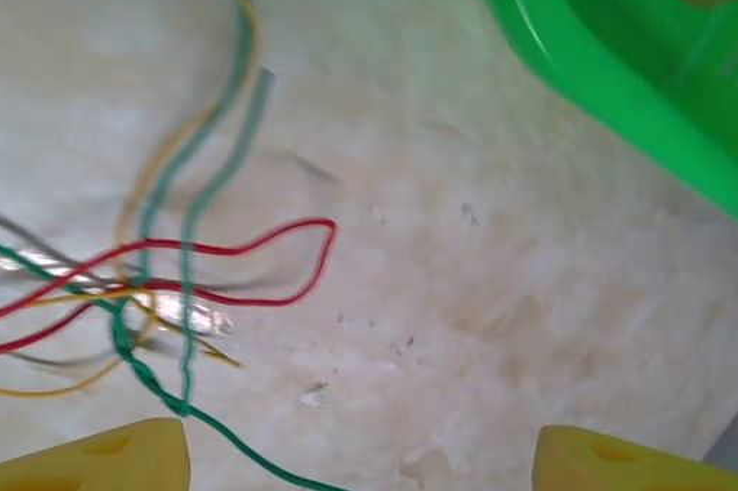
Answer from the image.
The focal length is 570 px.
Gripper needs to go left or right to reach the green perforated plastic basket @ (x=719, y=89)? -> Right
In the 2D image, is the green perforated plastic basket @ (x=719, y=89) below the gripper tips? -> No
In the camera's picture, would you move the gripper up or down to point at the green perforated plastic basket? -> Up
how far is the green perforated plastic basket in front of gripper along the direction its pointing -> 0.222 m
